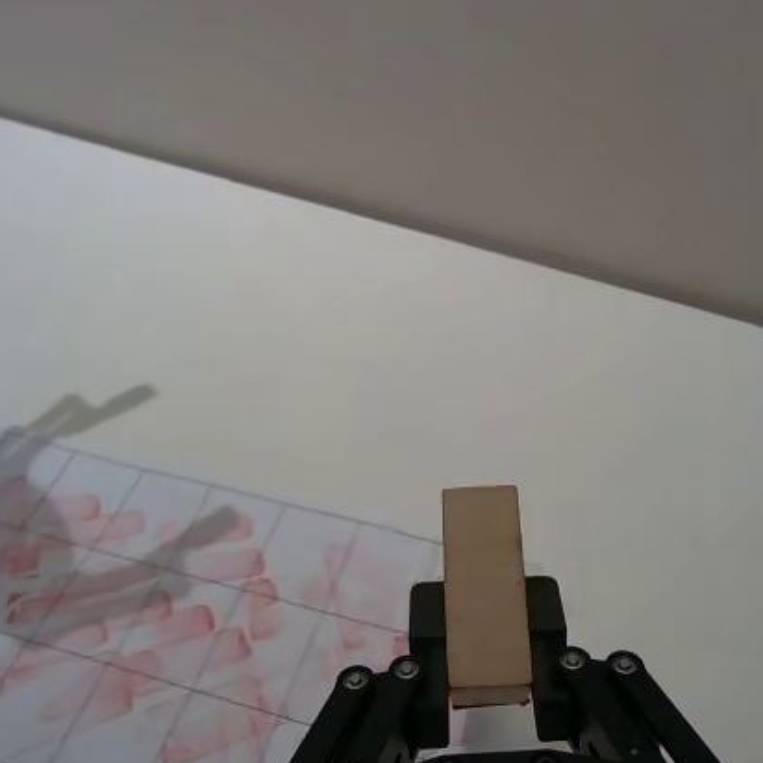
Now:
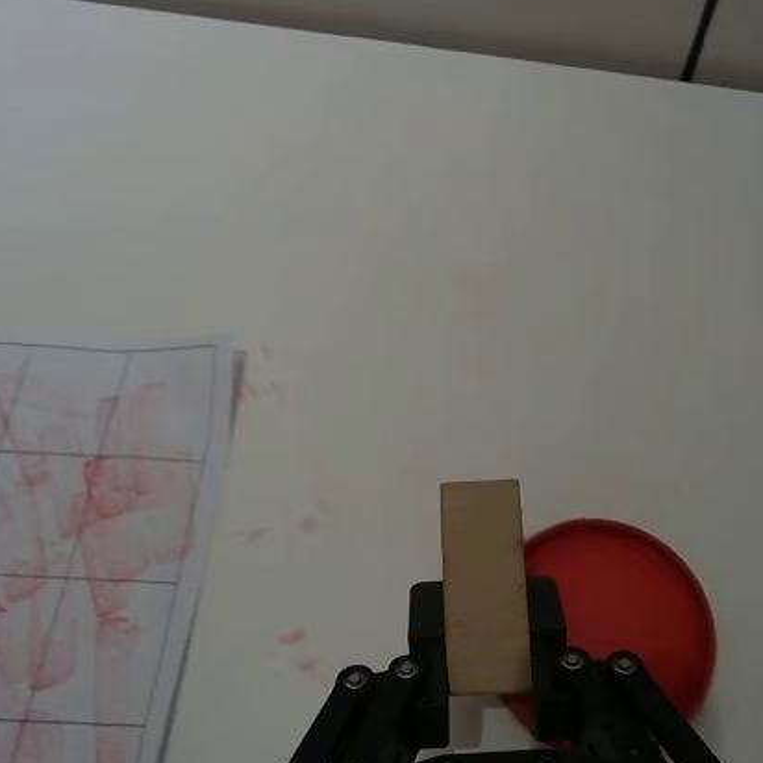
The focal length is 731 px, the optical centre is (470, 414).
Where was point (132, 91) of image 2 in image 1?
[459, 318]
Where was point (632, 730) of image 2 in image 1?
on the gripper
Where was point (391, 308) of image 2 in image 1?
[669, 548]
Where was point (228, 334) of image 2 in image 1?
hidden
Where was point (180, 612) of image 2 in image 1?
out of view
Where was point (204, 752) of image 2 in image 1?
out of view
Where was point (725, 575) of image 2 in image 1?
out of view
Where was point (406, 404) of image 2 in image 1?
[679, 644]
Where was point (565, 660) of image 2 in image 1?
on the gripper
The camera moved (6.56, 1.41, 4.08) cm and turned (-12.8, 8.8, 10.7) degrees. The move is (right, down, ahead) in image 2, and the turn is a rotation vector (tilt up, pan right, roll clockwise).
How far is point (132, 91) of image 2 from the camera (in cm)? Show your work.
In image 1: (459, 318)
Lens distortion: small
With the camera's turn undone = (459, 318) rotated by (12.8, -8.8, -10.7) degrees = (307, 156)
Disparity in x = 307 - 132 = 175 px
Pixels from centre = 307 - 470 = -163 px
Depth = (focal length * move right - pixels from centre * move ahead) / disparity = (731 * 6.56 - (-163) * 4.08) / 175 = (4795.36 - (-665.04)) / 175 = 5460.4 / 175 = 31.2 cm
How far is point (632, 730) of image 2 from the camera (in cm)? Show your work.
In image 1: it moves with the camera, so can't triangulate
Estimated depth: about 12.9 cm
